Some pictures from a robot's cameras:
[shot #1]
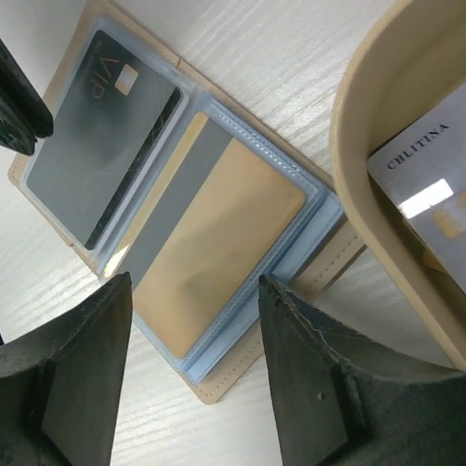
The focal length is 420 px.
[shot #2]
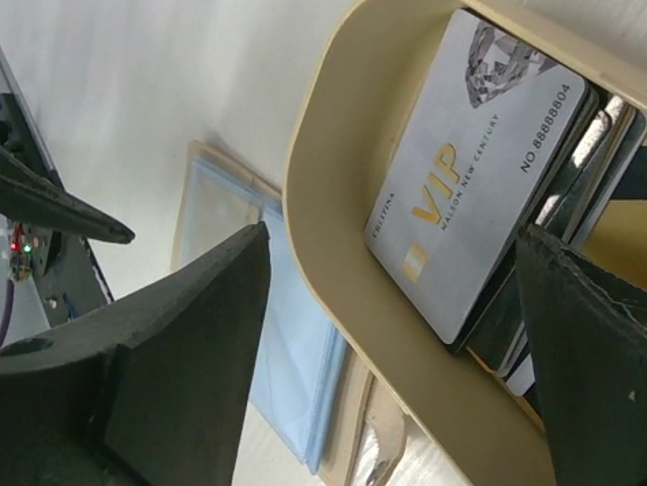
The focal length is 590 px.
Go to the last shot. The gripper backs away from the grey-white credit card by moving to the left.
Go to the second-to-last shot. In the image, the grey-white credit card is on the left.
